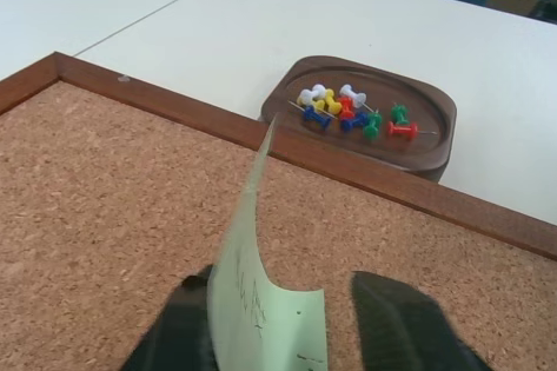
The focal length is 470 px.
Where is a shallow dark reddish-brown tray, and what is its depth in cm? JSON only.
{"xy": [423, 156], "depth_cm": 20.3}
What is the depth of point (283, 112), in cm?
21.3
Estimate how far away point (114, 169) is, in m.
0.173
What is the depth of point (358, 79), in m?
0.248
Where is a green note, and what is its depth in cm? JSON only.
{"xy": [266, 326], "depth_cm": 13.1}
